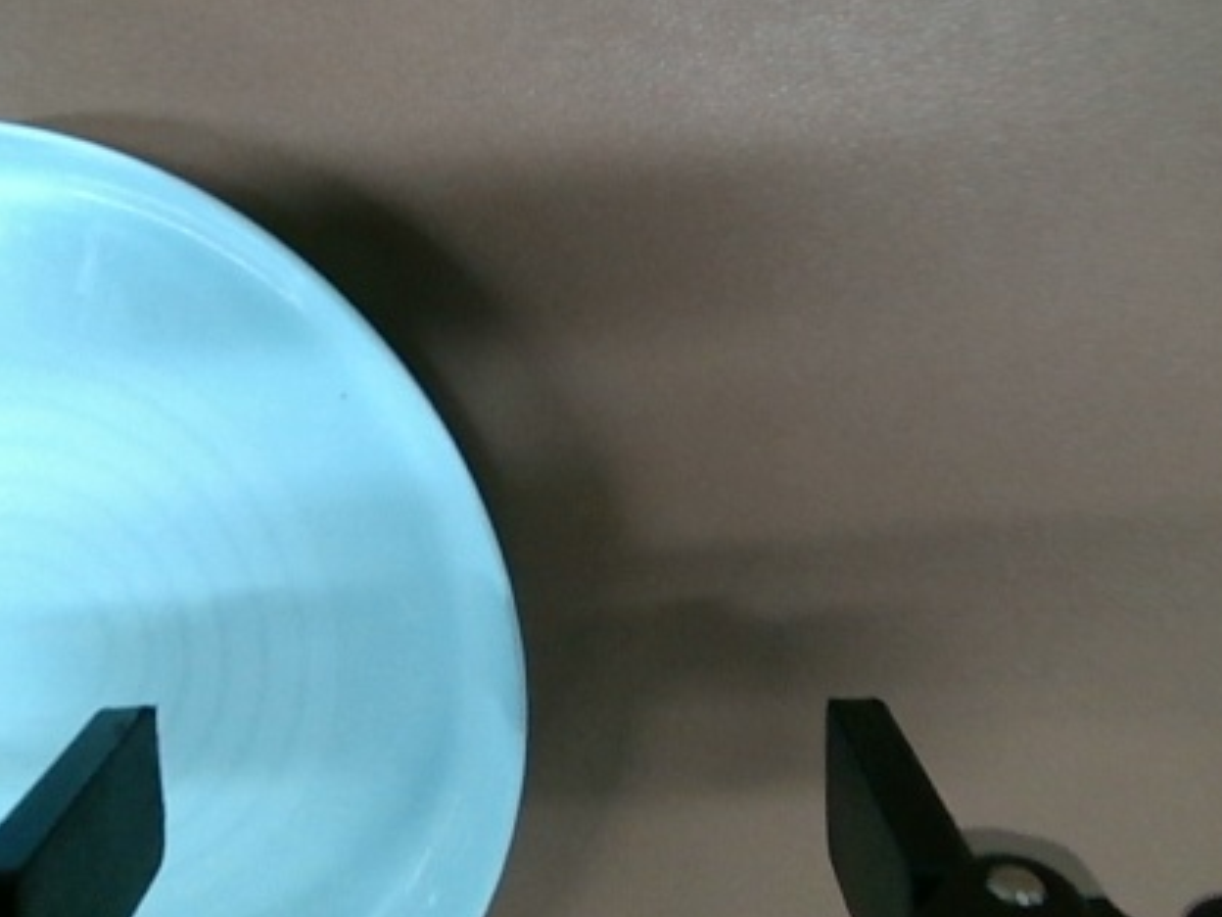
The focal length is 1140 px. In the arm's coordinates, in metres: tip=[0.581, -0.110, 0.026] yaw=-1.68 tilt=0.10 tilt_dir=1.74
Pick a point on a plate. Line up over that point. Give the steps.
Plate: pixel (10, 445)
Where the gripper would land: (519, 638)
Offset right in the picture ≈ -0.092 m
Offset up in the picture ≈ 0.030 m
Picture right, in the arm's axes = (cos(yaw), sin(yaw)) = (cos(-1.68), sin(-1.68)) = (-0.109, -0.994)
Picture up, in the arm's axes = (-sin(yaw), cos(yaw)) = (0.994, -0.109)
Move = offset right · picture right + offset up · picture up = -0.092 · (-0.109, -0.994) + 0.030 · (0.994, -0.109) = (0.040, 0.088) m
New position = tip + move = (0.581, -0.110) + (0.040, 0.088) = (0.621, -0.022) m
Distance to move = √(0.040² + 0.088²) = 0.097 m
Lined up before moving (within 0.02 m)? 0.097 ≥ 0.02, so no
